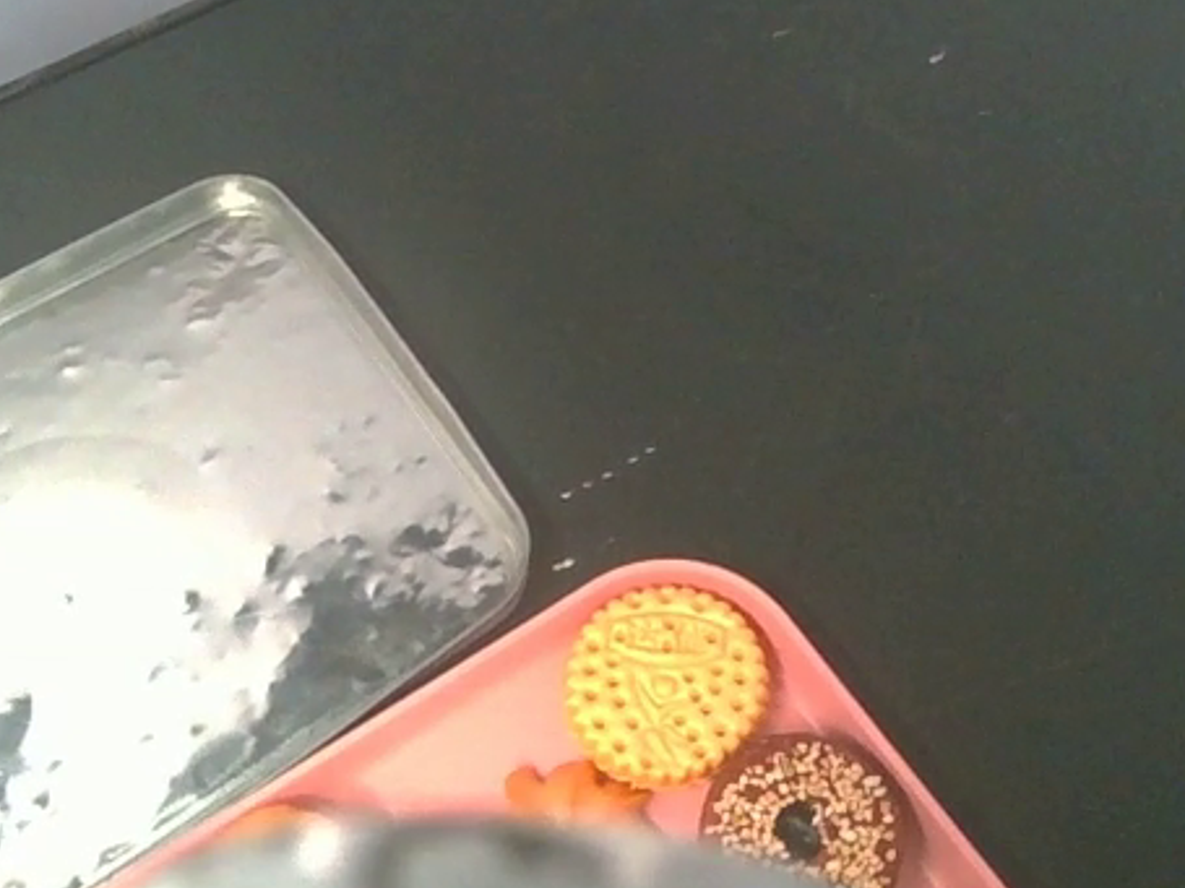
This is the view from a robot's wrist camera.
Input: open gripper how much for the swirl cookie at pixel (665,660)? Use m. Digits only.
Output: 0.049
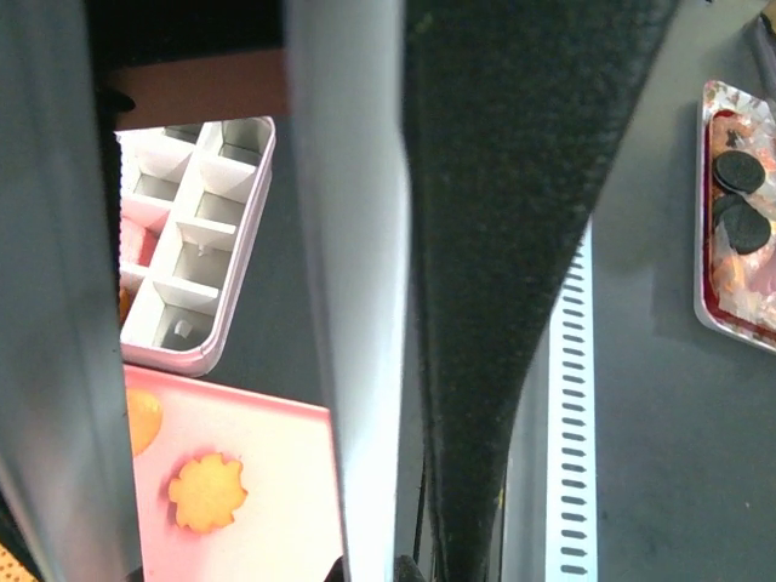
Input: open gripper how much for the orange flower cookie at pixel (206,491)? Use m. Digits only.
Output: 0.037
